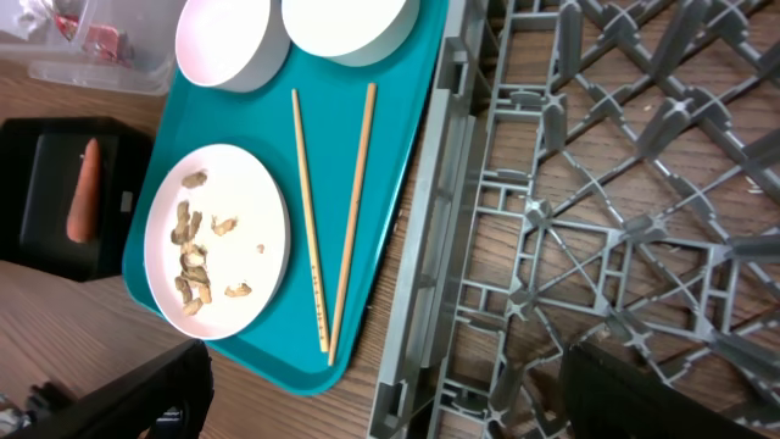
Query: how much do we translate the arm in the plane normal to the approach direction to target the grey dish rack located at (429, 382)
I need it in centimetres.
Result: 3.0 right and 15.2 down
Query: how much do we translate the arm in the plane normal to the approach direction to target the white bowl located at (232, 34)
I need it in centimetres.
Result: 15.1 left and 7.5 up
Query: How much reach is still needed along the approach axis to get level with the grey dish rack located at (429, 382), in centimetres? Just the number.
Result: 13.6
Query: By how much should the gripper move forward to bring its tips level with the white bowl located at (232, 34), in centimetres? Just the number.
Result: 34.4
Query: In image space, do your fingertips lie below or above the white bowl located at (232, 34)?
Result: below
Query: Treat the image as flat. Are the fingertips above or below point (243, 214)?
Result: below
